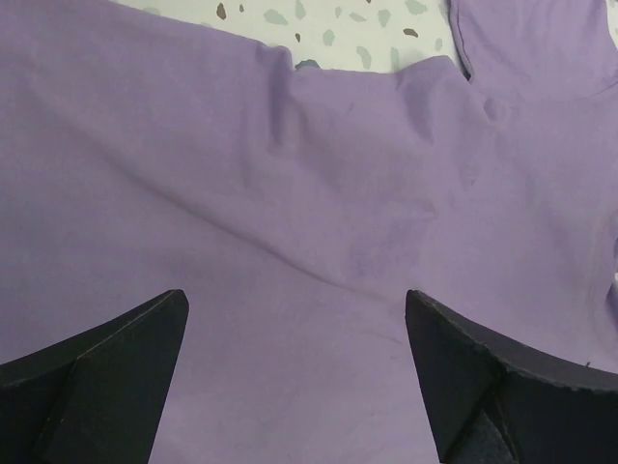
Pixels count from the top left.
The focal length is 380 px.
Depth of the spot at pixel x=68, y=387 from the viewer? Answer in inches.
about 3.0 inches
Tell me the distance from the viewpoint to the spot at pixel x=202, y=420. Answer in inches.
about 10.0 inches
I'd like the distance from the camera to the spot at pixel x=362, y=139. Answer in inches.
about 11.4 inches
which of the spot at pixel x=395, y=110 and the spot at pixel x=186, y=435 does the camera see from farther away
the spot at pixel x=395, y=110
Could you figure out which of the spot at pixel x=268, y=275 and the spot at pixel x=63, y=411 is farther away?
the spot at pixel x=268, y=275
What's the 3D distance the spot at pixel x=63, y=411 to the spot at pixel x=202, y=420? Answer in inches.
about 8.0 inches
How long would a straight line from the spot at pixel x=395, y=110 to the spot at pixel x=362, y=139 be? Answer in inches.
about 1.5 inches
